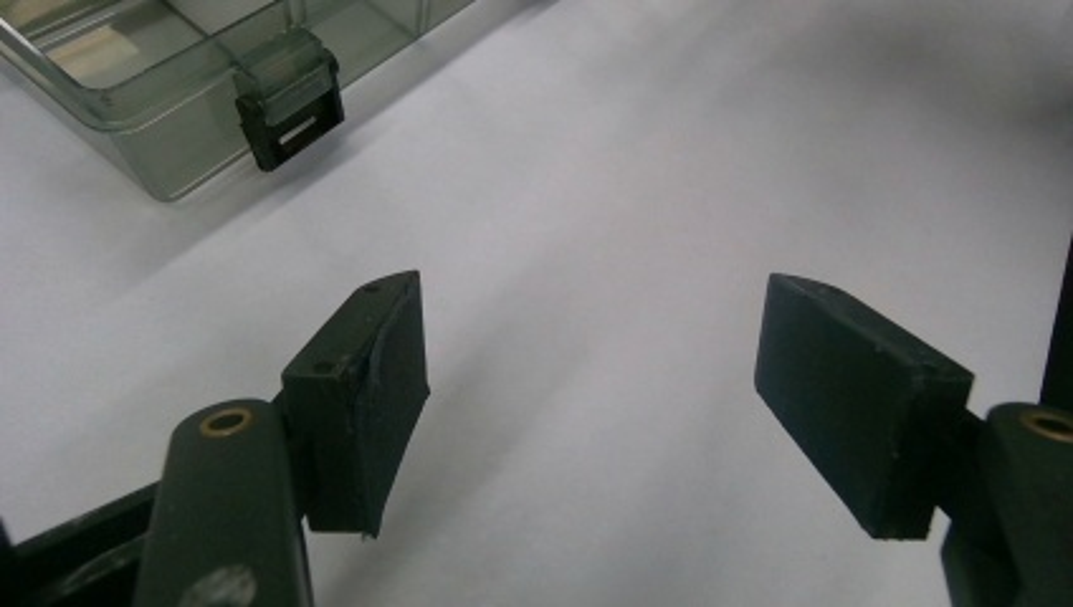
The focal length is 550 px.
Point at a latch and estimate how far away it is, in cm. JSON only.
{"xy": [289, 102], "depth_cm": 13.3}
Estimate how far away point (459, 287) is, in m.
0.151
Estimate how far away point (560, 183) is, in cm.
17.3
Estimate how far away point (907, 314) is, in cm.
18.7
